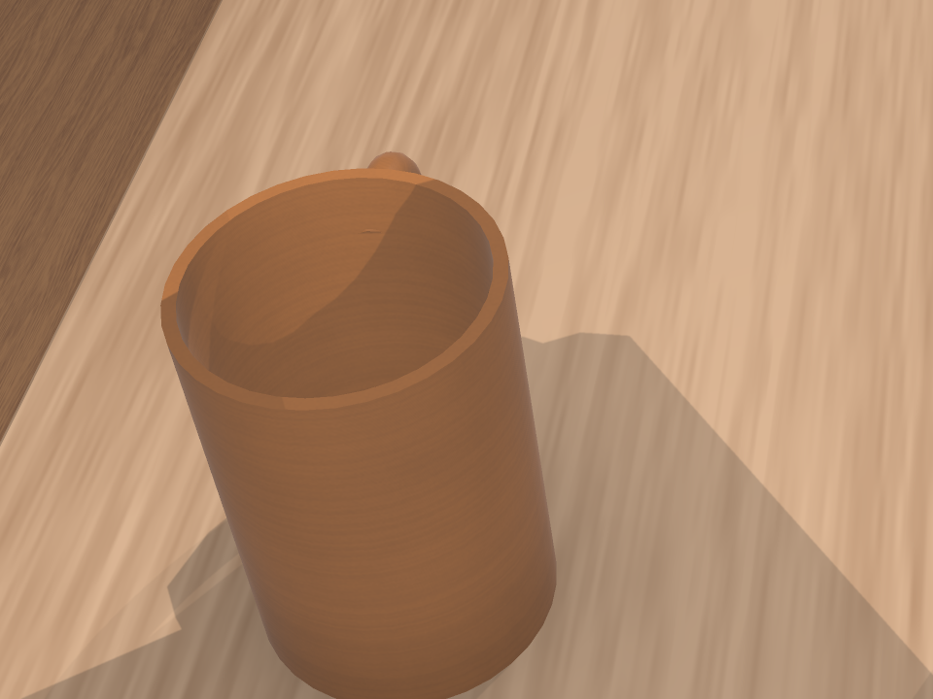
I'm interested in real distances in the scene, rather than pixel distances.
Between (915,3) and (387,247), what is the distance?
0.774 feet

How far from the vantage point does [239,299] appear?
15.47 inches

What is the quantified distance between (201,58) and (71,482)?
0.575 feet

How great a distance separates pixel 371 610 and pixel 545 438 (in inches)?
3.51

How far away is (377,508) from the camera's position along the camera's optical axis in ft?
1.178

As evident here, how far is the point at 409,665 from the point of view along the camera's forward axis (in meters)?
0.395

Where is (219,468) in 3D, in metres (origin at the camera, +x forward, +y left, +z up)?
(0.371, 0.049, -0.024)

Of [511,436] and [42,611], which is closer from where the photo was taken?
[511,436]

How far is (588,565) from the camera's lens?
426 millimetres

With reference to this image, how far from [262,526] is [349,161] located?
192 millimetres

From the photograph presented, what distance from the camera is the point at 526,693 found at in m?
0.403

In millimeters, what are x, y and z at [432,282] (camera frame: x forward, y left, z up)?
(400, 7, 14)

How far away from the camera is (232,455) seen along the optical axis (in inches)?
14.16

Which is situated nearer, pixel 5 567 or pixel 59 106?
pixel 5 567

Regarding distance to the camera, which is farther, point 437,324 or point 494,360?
point 437,324

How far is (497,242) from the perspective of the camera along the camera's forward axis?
0.365m

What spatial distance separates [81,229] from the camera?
169.3 centimetres
